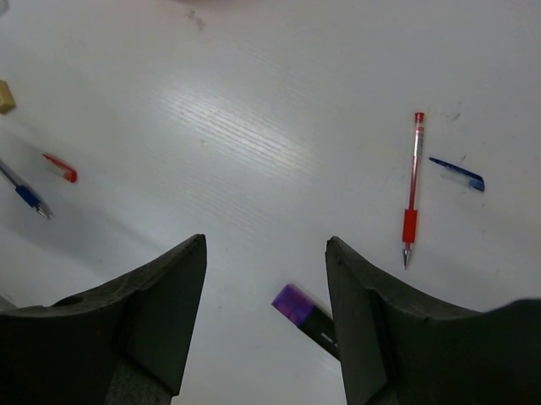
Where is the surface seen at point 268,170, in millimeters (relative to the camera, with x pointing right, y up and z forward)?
(-9, 29, 319)

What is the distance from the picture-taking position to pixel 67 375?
58mm

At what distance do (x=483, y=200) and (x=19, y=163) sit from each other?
0.49 meters

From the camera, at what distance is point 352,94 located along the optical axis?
299mm

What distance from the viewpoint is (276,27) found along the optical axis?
311 millimetres

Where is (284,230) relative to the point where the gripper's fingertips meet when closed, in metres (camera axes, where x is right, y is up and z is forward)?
(0.012, -0.010, 0.170)

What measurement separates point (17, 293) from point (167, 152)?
26.1cm

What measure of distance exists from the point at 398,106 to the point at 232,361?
29.5 centimetres

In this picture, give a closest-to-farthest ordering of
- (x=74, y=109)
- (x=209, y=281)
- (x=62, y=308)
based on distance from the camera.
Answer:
(x=62, y=308) → (x=209, y=281) → (x=74, y=109)

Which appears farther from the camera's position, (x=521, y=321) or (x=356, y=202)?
(x=356, y=202)

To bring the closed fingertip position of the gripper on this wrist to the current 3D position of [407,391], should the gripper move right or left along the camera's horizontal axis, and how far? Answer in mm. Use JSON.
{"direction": "right", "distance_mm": 30}

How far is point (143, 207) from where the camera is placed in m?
0.35

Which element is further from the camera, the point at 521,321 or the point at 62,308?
the point at 62,308

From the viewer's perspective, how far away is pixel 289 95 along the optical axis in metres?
0.31

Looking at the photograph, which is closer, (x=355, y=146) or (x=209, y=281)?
(x=355, y=146)

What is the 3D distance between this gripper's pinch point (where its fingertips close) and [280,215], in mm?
170

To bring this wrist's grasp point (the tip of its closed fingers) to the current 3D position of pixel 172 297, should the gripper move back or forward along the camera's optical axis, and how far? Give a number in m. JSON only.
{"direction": "back", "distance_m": 0.047}

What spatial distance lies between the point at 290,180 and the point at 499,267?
19.6cm

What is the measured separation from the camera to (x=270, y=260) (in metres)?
0.32

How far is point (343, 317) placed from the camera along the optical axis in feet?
0.35

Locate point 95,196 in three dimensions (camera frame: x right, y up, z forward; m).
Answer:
(-0.201, 0.004, 0.362)

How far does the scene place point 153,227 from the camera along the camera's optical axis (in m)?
0.35

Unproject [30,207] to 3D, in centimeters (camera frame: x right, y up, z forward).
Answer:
(-28.7, -0.9, 38.1)

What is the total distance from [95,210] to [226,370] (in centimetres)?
22.3

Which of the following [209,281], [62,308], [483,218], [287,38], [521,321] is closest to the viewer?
[521,321]

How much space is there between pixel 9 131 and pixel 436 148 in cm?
46.1

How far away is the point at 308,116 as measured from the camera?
30.9 centimetres
